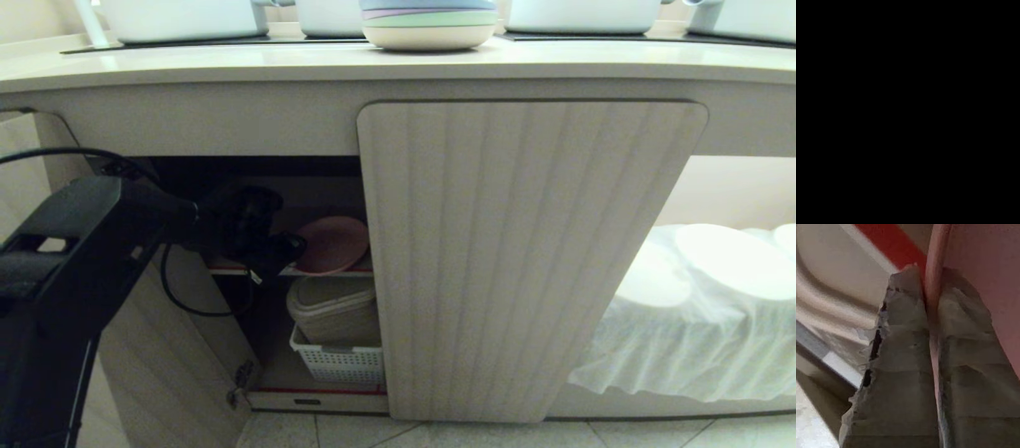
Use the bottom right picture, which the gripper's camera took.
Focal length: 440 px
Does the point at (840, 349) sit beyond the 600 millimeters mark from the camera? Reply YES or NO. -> NO
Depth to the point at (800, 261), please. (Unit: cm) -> 20.9
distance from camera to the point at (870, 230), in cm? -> 11.9
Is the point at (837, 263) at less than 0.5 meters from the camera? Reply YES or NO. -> YES
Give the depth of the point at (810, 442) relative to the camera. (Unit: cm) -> 71.4
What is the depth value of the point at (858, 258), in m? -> 0.209
